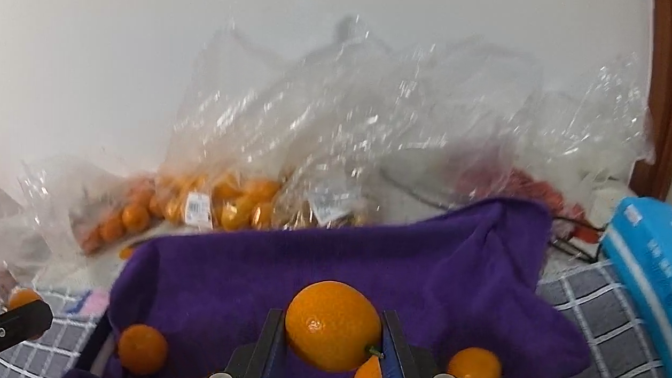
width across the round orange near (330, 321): 1.2 in
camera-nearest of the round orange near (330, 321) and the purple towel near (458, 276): The round orange
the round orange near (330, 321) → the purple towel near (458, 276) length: 6.4 in
